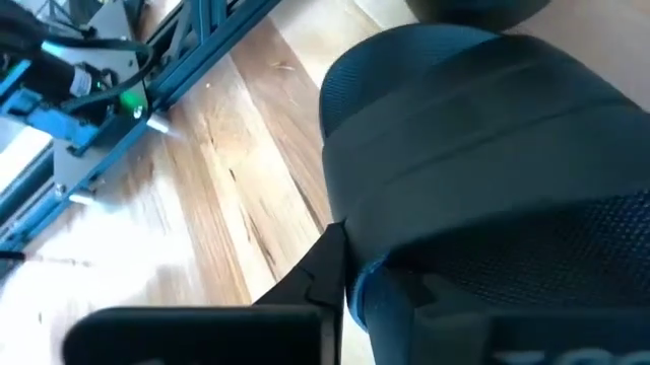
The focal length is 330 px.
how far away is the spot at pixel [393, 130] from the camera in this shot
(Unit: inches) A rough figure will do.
About 4 inches

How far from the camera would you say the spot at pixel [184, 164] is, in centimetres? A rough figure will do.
About 25 centimetres

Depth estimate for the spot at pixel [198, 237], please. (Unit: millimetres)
About 224 millimetres

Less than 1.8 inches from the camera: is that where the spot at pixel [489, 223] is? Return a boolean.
False

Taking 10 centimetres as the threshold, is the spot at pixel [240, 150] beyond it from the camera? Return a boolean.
True

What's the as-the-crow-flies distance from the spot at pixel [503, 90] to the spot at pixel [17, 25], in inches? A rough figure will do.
About 12 inches

